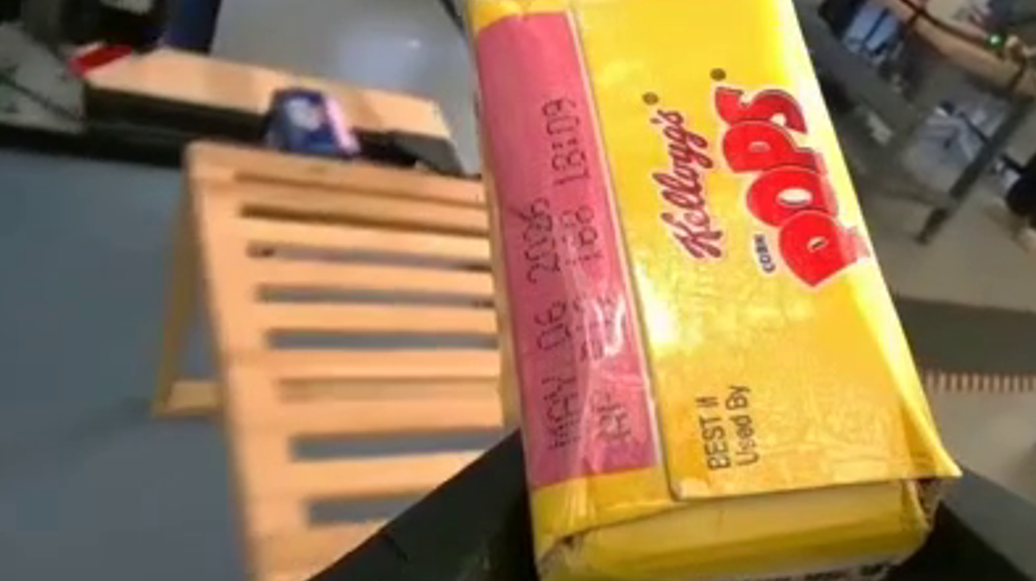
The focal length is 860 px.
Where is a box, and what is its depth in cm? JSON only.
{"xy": [687, 277], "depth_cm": 8.5}
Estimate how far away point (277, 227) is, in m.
0.379
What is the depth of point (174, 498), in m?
0.445
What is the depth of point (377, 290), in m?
0.377
